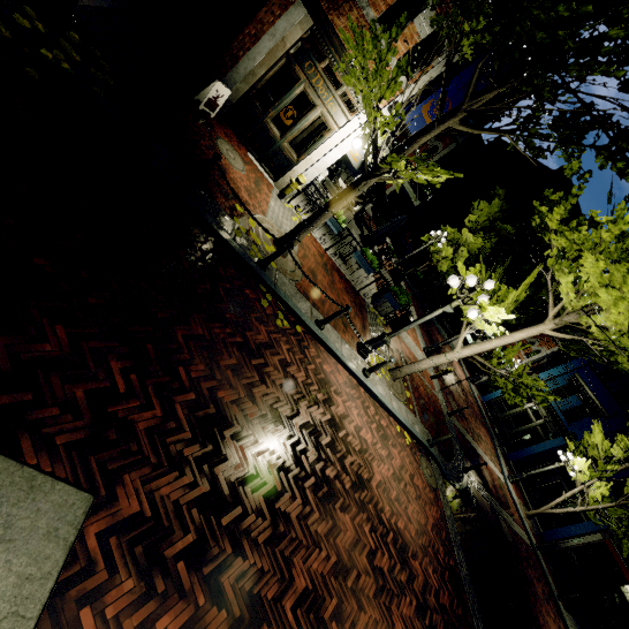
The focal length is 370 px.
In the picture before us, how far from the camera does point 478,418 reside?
23.3 m

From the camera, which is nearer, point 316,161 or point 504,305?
point 504,305

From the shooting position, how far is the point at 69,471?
2938mm

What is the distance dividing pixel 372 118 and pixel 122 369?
5.97 m

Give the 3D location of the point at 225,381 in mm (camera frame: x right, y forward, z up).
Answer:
(-1263, 5117, -960)

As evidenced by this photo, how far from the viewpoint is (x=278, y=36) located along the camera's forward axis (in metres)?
8.99

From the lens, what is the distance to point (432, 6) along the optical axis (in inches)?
267

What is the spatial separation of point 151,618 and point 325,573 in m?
2.66

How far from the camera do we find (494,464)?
1997cm

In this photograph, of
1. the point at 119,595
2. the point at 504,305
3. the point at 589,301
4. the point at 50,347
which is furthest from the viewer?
the point at 504,305

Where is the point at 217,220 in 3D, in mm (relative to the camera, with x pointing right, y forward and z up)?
(-1853, 7035, 1760)

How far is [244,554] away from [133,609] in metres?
1.35

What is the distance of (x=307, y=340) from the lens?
8033mm

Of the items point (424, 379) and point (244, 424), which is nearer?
point (244, 424)

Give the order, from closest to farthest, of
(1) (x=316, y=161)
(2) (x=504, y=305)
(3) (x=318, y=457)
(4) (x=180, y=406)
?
(4) (x=180, y=406)
(3) (x=318, y=457)
(2) (x=504, y=305)
(1) (x=316, y=161)

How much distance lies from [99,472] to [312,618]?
315cm

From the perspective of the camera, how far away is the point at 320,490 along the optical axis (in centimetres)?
570

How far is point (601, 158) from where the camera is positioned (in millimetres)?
6733

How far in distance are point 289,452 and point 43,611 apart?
11.5 feet

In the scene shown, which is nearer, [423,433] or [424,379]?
[423,433]

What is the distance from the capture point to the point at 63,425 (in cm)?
308

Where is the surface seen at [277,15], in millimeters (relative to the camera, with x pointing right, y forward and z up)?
(-882, 8891, 6895)

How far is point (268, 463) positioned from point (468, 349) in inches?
286
